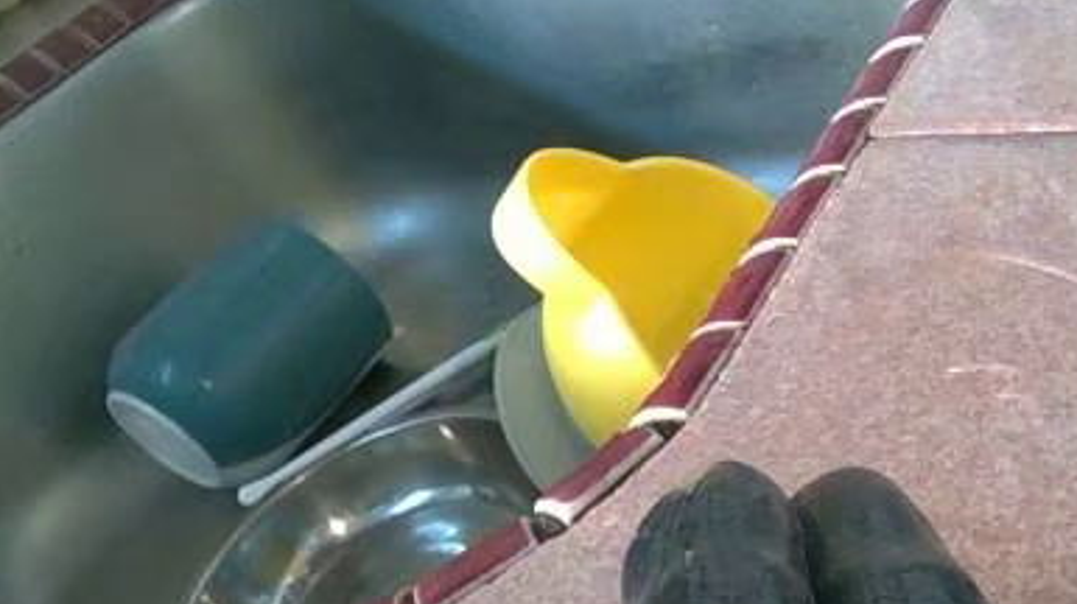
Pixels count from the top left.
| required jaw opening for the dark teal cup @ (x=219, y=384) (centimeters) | 10.8 |
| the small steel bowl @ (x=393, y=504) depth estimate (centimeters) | 40.3 |
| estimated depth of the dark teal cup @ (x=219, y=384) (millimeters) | 429 |
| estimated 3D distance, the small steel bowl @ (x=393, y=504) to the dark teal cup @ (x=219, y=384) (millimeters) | 90 |
